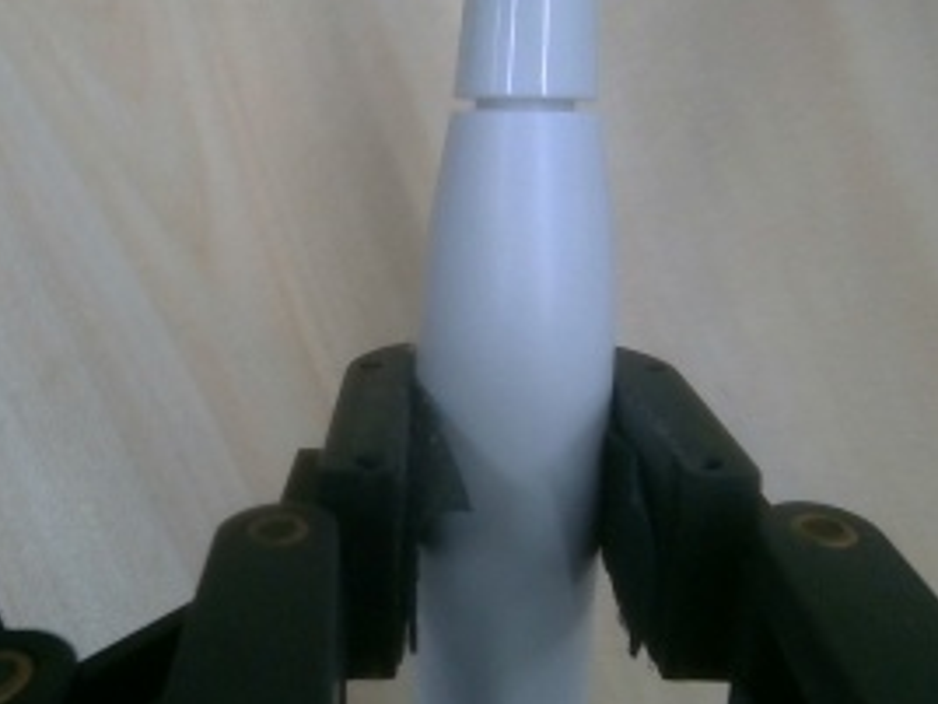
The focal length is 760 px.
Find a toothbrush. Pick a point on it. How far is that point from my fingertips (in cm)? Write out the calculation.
Where the fingertips would meet: pixel (492, 397), depth ≈ 11.2 cm
Toothbrush: pixel (519, 278), depth ≈ 8.2 cm
Forward = object depth - fingertip depth = 8.2 - 11.2 = -3.0 cm
Right of the fingertips ≈ 0.1 cm
Down from the fingertips ≈ -1.5 cm
Distance = √(forward² + right² + down²) = √((-3.0)² + 0.1² + (-1.5)²) = 3.4 cm
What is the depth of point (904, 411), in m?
0.154
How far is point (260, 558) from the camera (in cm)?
6.5
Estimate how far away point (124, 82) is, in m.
0.140
